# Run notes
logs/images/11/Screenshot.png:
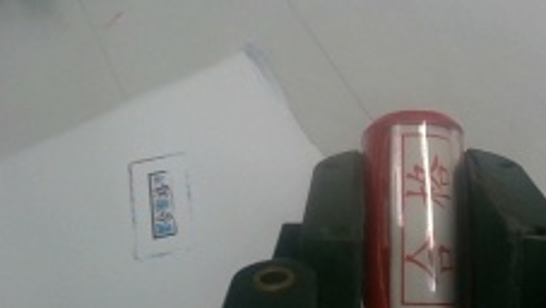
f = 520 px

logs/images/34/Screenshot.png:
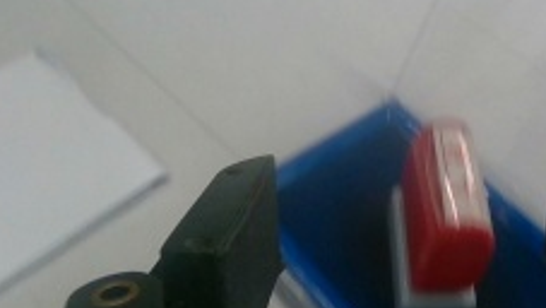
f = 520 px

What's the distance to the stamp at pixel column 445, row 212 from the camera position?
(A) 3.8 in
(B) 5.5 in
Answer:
(B)
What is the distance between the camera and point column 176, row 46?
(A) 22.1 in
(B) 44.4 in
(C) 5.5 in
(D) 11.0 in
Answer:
(D)
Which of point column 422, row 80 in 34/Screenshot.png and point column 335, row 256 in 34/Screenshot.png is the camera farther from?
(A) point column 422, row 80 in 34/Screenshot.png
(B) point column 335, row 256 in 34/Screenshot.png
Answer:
(A)
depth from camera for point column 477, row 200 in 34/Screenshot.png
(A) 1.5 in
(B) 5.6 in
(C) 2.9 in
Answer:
(B)
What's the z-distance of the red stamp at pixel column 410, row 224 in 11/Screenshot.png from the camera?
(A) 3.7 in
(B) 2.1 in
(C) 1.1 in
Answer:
(A)
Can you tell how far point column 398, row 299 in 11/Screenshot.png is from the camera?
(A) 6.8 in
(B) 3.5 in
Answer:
(B)
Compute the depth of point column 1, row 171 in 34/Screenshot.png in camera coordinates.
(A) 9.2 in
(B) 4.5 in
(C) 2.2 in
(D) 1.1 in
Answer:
(A)
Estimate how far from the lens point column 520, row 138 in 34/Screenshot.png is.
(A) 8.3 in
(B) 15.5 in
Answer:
(A)
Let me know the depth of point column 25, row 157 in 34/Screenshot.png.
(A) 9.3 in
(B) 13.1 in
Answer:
(A)
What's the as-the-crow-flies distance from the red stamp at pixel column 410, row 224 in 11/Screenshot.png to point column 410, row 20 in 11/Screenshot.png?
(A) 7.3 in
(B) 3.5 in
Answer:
(A)
